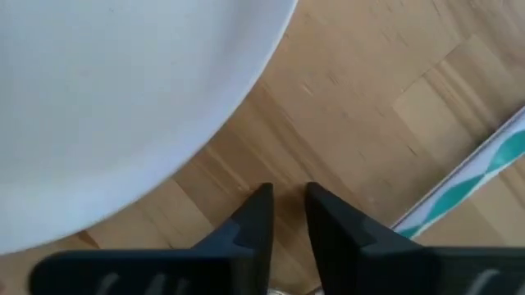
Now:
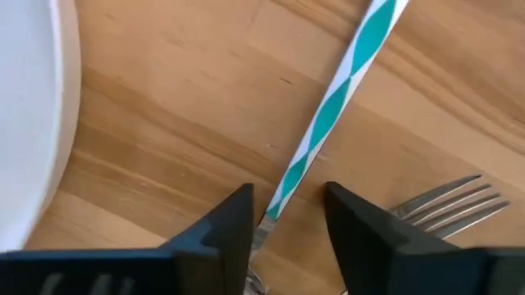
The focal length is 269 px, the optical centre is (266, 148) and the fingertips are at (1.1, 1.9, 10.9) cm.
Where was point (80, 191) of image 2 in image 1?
[185, 180]
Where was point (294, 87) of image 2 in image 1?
[415, 158]
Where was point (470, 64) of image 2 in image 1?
out of view
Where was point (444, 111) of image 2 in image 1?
out of view
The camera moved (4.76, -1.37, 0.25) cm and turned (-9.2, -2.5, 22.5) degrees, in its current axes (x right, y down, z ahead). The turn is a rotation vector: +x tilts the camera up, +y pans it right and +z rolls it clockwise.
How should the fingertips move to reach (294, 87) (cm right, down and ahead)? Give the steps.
Same point in image 1: (415, 158)
Lens distortion: small
Without the rotation = (415, 158) rotated by (9.2, 2.5, -22.5) degrees = (418, 52)
Shift in x = 418 - 294 = 124 px
Pixels from centre = 418 - 266 = 152 px
Depth = (focal length × move right - pixels from centre × move ahead) / shift = (269 × 4.76 - 152 × 0.25) / 124 = (1280.44 - 38) / 124 = 1242.44 / 124 = 10.0 cm
Right of the camera = (x - centre x) × depth / focal length = (294 - 266) × 10.0 / 269 = 1.0 cm
Down from the camera = (y - centre y) × depth / focal length = (87 - 148) × 10.0 / 269 = -2.3 cm
From the fingertips = (right, down, depth) - fingertips = (1.0, -2.3, 10.0) - (1.1, 1.9, 10.9) = (-0.1, -4.2, -0.9) cm
Between the fingers? no
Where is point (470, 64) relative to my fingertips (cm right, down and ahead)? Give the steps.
Same point in image 1: out of view, so can't triangulate
Depth by eye ≈ 9.5 cm
Right of the camera = (x - centre x) × depth / focal length = (470 - 266) × 9.5 / 269 = 7.2 cm
Down from the camera = (y - centre y) × depth / focal length = (64 - 148) × 9.5 / 269 = -3.0 cm
From the fingertips = (right, down, depth) - fingertips = (7.2, -3.0, 9.5) - (1.1, 1.9, 10.9) = (6.1, -4.9, -1.4) cm
Between the fingers? no
